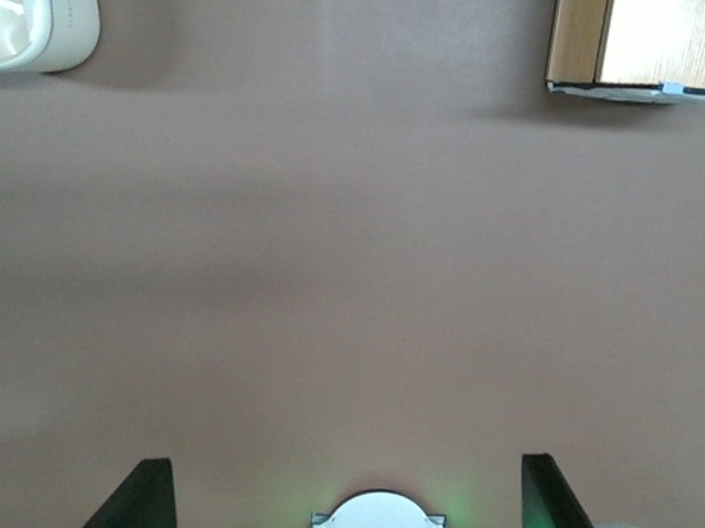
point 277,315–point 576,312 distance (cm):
37.2
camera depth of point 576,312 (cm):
72.3
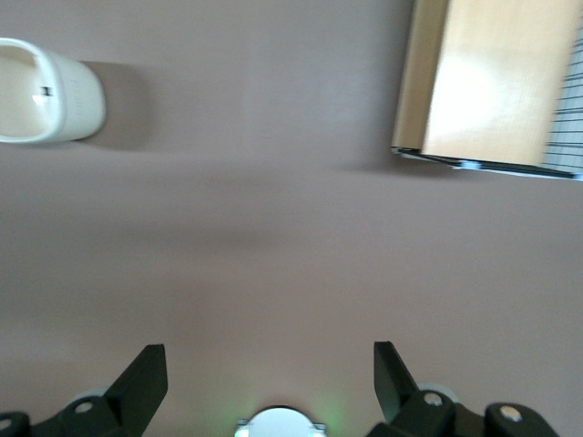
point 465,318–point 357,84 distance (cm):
48.1
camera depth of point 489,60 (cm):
41.0
